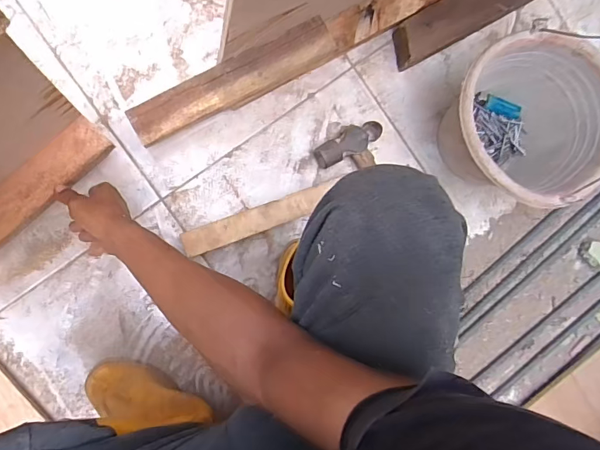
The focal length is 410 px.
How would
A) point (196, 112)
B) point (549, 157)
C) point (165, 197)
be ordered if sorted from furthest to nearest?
point (549, 157), point (165, 197), point (196, 112)

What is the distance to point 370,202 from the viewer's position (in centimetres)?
29.3

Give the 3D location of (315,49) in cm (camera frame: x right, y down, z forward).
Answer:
(2.1, -27.1, 64.5)

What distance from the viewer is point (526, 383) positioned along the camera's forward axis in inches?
30.81

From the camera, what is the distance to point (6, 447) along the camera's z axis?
1.010 feet

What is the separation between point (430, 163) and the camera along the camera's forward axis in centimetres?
75.7

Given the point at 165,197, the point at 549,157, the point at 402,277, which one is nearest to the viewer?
the point at 402,277

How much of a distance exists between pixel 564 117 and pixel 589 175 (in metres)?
0.116

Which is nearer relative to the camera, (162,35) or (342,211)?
(342,211)

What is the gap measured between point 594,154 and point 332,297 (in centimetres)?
57.2

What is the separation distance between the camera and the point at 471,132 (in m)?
0.592

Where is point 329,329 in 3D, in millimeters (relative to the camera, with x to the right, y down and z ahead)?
(23, 88, 349)

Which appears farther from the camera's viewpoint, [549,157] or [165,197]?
[549,157]

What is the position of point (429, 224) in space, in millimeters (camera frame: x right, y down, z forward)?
(86, 0, 291)

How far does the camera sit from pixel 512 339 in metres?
0.778

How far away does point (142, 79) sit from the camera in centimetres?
64.6

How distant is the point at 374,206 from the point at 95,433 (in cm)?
33.1

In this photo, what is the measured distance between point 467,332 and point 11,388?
750 millimetres

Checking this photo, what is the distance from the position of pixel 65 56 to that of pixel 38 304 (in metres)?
0.390

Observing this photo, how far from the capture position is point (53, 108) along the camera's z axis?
463 mm

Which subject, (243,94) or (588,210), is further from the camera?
(588,210)

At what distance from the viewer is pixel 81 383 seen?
60.7 cm

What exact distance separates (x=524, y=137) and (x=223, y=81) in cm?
53.6
